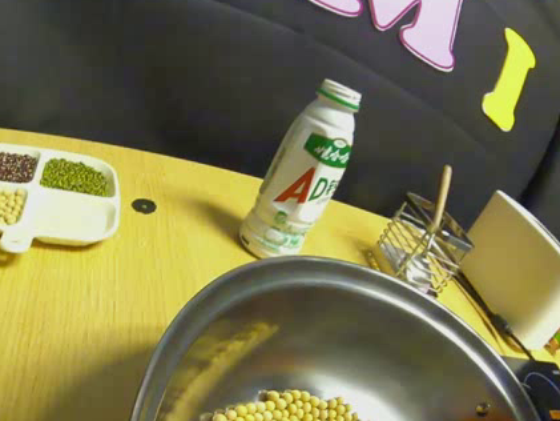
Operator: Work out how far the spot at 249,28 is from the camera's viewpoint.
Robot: I'd say 24.0 inches.
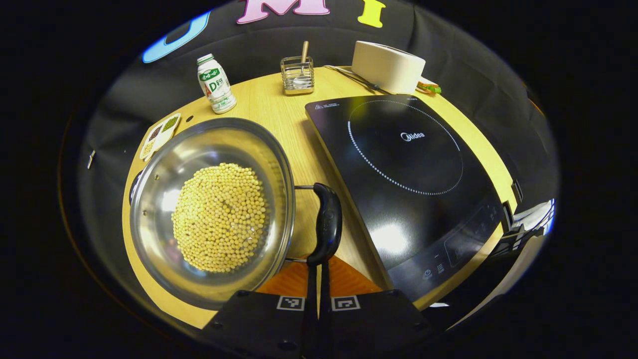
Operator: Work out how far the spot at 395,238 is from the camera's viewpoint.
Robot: I'd say 5.4 inches.
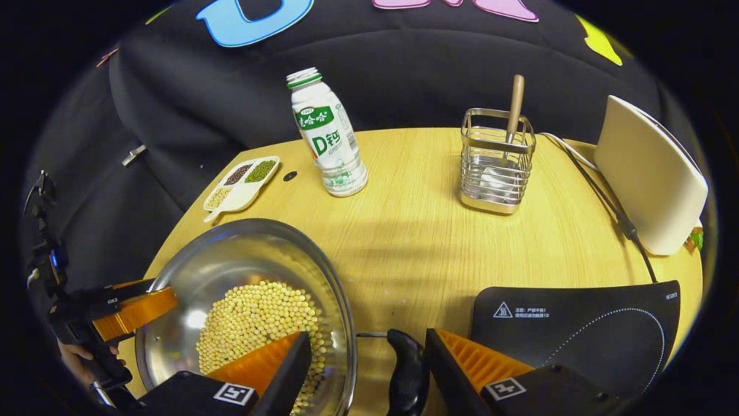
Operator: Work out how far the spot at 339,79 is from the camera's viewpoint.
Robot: I'd say 19.4 inches.
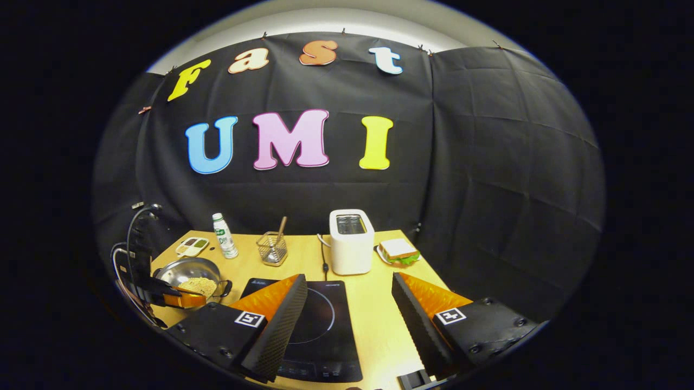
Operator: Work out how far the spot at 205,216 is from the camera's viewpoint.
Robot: I'd say 29.6 inches.
